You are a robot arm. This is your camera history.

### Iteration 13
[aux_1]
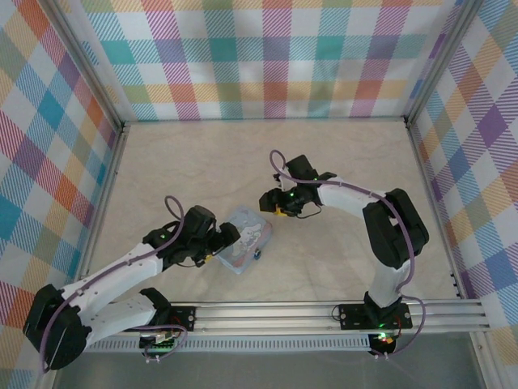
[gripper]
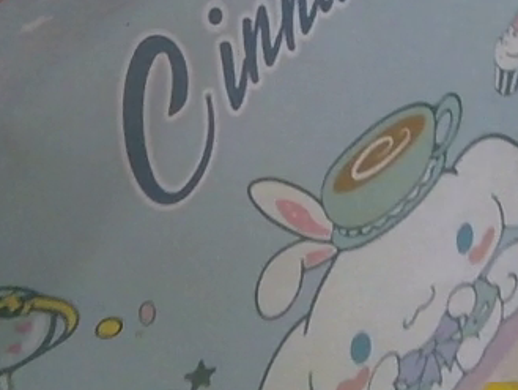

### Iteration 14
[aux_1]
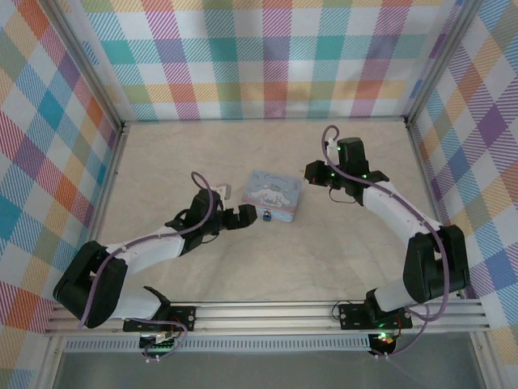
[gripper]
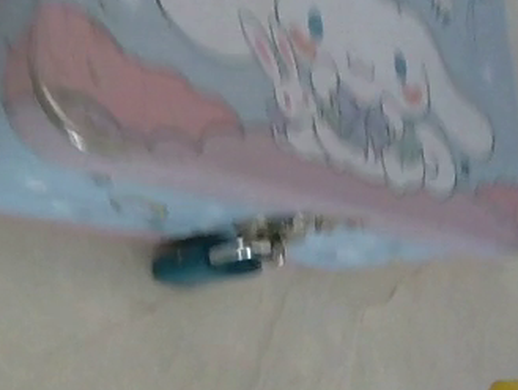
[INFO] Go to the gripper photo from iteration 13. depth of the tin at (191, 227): 90 mm
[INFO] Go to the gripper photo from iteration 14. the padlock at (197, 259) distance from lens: 182 mm
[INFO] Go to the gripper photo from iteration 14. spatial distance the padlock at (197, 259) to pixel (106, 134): 83 mm
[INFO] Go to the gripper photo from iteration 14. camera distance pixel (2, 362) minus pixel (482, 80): -54 mm
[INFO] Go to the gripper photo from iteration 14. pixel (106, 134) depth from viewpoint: 105 mm
